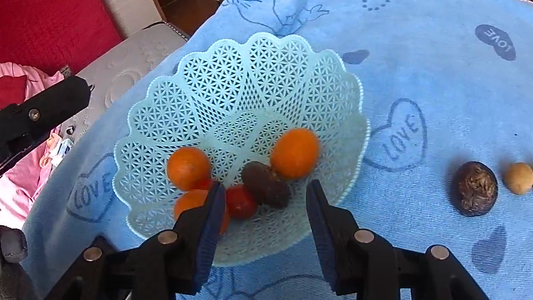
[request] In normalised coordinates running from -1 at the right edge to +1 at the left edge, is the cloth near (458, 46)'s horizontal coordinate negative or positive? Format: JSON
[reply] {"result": "negative"}
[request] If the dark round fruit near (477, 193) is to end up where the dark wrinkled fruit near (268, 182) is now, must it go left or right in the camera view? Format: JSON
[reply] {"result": "left"}
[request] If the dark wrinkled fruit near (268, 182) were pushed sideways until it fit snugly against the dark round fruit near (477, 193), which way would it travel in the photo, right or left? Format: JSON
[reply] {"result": "right"}
